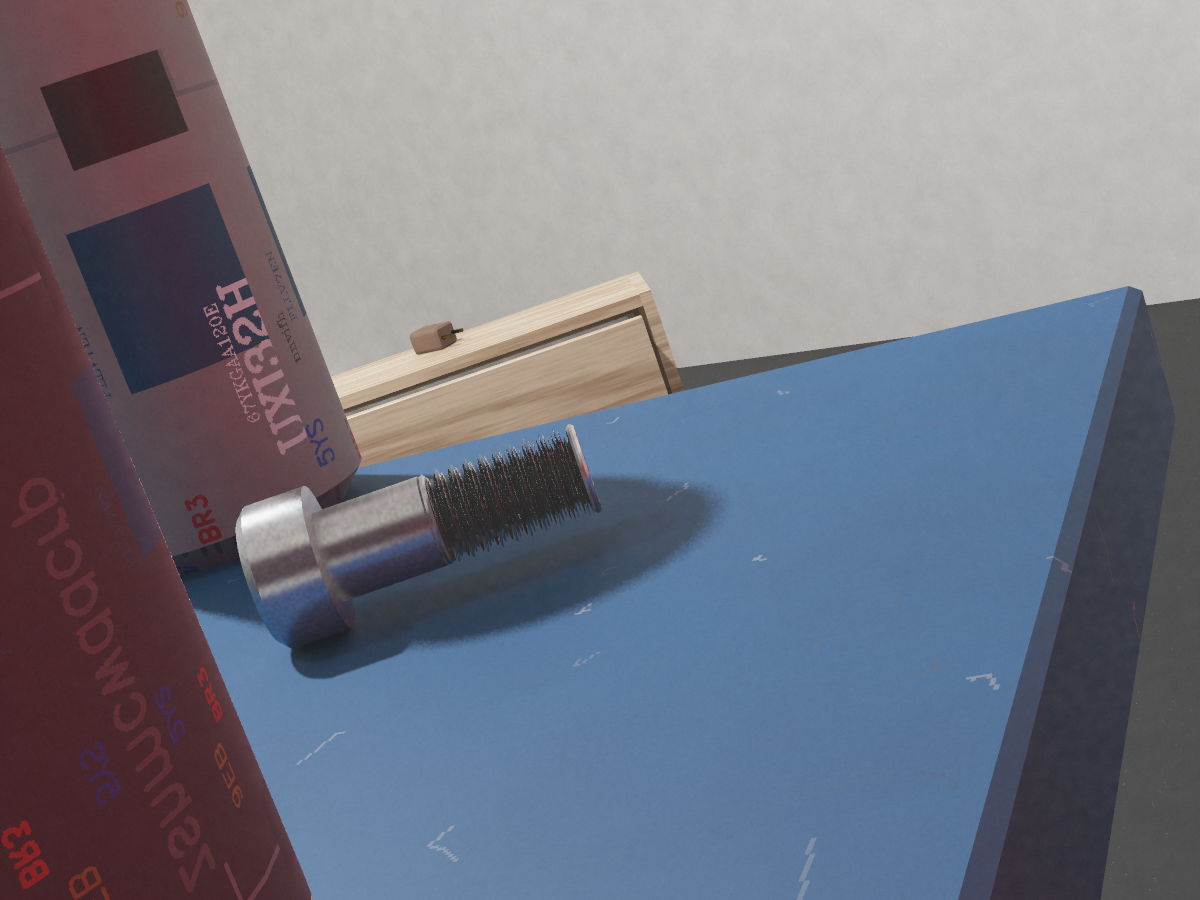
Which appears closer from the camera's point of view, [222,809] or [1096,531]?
[222,809]

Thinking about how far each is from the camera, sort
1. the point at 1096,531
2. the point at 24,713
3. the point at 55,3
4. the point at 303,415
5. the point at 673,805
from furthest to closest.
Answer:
the point at 303,415
the point at 55,3
the point at 1096,531
the point at 673,805
the point at 24,713

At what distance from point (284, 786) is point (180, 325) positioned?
0.456 ft

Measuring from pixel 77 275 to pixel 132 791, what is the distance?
8.84 inches

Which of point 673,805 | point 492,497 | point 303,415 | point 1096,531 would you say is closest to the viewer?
point 673,805

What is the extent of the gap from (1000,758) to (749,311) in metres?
4.39

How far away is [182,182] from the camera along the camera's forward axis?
0.35m

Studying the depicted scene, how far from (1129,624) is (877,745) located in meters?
0.08

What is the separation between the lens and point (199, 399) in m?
0.36

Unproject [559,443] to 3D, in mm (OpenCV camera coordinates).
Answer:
(-7, -1, 297)

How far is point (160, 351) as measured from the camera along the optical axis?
0.35 meters

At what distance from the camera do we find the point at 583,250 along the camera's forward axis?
4.82 meters

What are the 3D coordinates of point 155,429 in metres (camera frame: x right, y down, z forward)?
(-0.088, -0.004, 0.358)

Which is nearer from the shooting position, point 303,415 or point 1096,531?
point 1096,531

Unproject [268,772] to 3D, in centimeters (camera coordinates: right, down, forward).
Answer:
(-4.6, 4.4, 24.9)

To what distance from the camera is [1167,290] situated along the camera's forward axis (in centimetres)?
381.1

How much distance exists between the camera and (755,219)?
14.494ft

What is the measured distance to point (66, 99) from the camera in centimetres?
34.3

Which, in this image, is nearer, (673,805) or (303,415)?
(673,805)

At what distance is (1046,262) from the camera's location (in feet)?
13.01

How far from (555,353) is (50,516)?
1.77m

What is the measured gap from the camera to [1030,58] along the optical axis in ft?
12.45
